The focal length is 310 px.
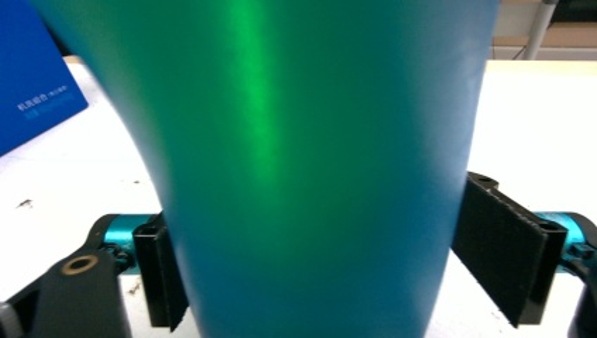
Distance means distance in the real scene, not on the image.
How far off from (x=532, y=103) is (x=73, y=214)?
0.34 metres

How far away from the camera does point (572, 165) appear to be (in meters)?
0.18

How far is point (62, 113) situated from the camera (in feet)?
0.99

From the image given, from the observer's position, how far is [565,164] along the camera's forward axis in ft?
0.61

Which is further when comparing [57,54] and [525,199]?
[57,54]

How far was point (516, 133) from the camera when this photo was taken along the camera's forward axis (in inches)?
8.44

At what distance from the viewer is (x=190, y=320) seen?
0.443ft

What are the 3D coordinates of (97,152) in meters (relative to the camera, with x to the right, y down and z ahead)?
(-0.165, -0.013, 0.251)

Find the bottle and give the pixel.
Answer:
(310,141)

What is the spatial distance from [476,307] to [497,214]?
74mm

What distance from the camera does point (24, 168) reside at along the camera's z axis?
0.803ft

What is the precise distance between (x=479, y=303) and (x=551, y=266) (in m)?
0.07

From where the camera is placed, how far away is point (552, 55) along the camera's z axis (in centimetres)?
177.9

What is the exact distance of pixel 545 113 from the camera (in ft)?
0.75

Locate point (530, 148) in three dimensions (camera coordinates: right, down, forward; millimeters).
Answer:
(153, -13, 200)

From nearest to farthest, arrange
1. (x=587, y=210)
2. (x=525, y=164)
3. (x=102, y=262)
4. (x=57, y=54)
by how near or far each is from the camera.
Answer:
(x=102, y=262), (x=587, y=210), (x=525, y=164), (x=57, y=54)

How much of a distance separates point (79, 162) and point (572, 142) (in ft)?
1.17

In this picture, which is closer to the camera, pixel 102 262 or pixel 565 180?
pixel 102 262
